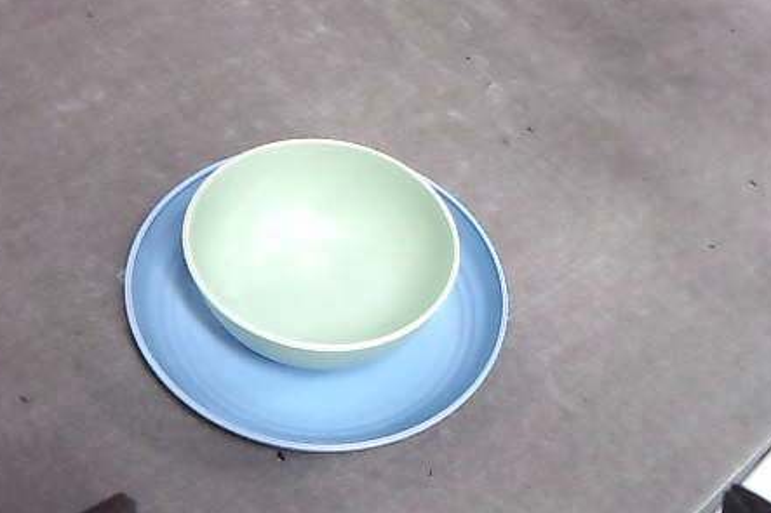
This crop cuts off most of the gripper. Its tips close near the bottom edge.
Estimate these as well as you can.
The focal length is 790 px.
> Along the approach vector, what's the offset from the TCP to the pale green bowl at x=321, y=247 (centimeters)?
about 34.3 centimeters
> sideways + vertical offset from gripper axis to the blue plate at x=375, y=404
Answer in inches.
1.2 inches left, then 4.3 inches down
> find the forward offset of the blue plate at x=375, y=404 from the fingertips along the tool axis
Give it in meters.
about 0.259 meters
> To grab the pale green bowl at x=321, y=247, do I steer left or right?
left
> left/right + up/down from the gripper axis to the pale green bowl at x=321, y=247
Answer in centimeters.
6.6 centimeters left, then 5.0 centimeters down
